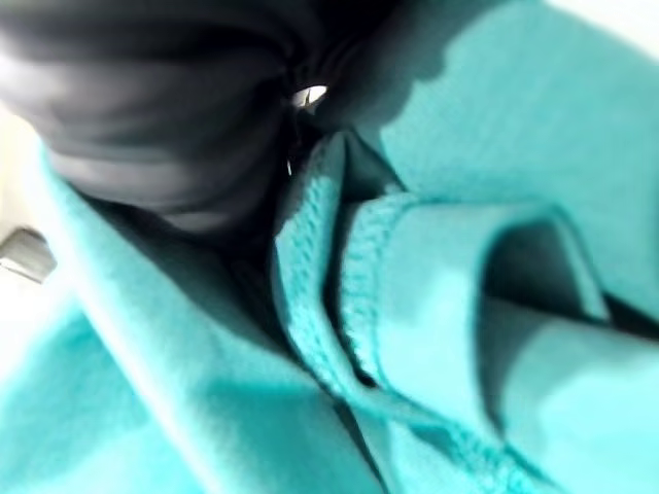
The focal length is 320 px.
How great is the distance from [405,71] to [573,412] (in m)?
0.064

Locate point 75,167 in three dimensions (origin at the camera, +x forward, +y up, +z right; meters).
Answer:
(0.070, 0.020, -0.051)

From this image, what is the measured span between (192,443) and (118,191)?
5.6 centimetres

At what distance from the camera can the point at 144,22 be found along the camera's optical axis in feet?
0.152

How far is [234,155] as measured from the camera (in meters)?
0.070

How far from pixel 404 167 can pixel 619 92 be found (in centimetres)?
3.2

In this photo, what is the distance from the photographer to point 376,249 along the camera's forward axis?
6.4 cm

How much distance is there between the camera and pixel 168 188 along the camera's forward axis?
7.0 cm

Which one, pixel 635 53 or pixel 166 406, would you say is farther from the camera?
pixel 166 406

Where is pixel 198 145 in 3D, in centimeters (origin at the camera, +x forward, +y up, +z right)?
(6.6, 2.3, -2.3)

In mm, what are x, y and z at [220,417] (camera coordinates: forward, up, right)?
(70, -33, -20)

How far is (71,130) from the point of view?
61mm

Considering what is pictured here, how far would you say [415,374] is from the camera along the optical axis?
0.061 meters

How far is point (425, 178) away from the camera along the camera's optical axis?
64 millimetres

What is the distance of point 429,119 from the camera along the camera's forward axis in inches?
2.40

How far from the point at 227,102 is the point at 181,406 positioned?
0.063 m

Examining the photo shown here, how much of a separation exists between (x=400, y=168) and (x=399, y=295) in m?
0.026

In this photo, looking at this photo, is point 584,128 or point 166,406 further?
point 166,406

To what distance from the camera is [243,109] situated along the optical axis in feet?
0.221

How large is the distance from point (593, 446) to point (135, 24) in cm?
9.0
